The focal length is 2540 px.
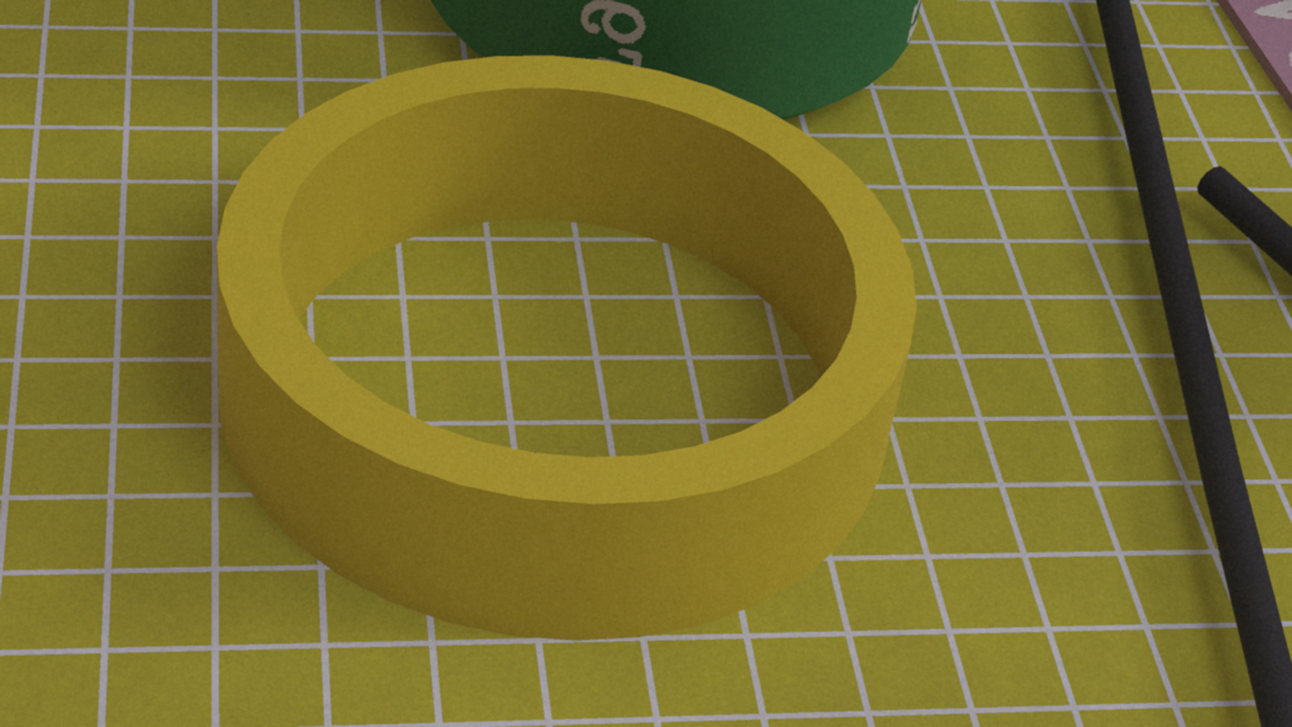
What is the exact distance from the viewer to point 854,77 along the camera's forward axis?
39.8cm

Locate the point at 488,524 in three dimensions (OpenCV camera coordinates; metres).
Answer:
(-0.019, 0.019, 0.303)

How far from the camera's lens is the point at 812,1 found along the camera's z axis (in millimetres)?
380

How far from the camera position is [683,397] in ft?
1.153

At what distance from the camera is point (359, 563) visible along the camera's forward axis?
1.036 ft

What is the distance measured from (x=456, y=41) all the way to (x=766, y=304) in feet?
0.253

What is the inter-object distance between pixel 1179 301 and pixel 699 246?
7.0cm

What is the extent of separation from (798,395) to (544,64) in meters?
0.061

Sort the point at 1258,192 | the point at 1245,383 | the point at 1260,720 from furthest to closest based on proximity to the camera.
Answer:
the point at 1258,192, the point at 1245,383, the point at 1260,720

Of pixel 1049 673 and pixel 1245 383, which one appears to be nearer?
pixel 1049 673

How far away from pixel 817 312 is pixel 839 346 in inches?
0.44

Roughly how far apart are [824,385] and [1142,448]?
5.8 centimetres

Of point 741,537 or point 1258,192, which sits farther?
point 1258,192

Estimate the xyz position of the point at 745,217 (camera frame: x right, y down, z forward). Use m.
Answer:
(0.014, -0.021, 0.365)

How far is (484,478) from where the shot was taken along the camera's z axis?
0.301m

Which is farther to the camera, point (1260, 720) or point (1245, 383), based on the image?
point (1245, 383)

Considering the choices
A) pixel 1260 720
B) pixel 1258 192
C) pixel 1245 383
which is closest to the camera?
pixel 1260 720

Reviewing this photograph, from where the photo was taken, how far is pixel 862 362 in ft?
1.063

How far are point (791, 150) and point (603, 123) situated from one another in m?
0.029

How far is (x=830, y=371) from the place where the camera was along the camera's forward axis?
0.322 metres

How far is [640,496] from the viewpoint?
0.301 meters

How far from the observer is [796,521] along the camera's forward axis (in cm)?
31.8

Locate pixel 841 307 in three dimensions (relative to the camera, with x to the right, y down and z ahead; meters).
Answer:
(0.027, -0.008, 0.346)
